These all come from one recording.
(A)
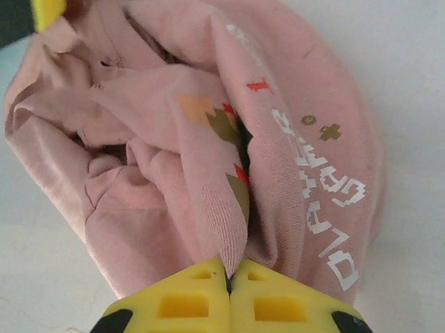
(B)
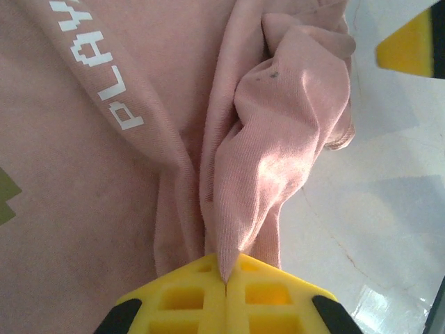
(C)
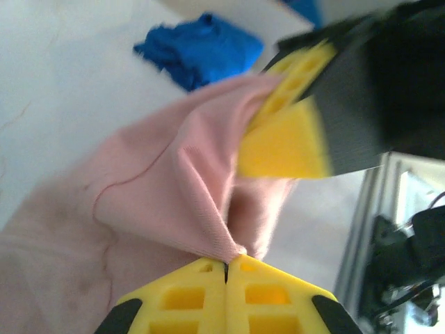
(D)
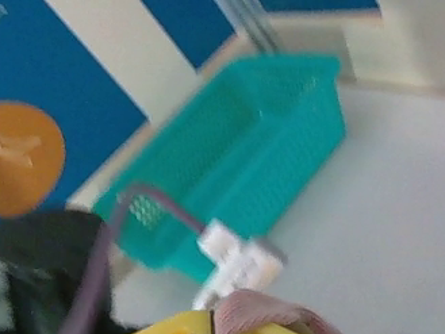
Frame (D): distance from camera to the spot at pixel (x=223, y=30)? 33.6 inches.
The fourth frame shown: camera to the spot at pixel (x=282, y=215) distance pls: 26.7 inches.
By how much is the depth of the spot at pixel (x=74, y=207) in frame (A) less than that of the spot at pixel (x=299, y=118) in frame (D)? 16.6 inches.
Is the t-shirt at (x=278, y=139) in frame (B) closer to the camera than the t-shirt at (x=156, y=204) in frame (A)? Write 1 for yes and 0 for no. 1
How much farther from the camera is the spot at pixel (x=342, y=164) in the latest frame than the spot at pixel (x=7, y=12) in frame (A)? 19.2 inches.
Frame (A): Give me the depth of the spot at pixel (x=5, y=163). 15.3 inches.
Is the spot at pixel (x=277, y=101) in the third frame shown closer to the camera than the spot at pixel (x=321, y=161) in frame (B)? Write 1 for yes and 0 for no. 1
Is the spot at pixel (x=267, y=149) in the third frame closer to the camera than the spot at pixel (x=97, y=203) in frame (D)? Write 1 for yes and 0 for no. 1
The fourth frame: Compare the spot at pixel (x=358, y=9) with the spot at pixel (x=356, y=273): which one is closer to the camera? The spot at pixel (x=356, y=273).
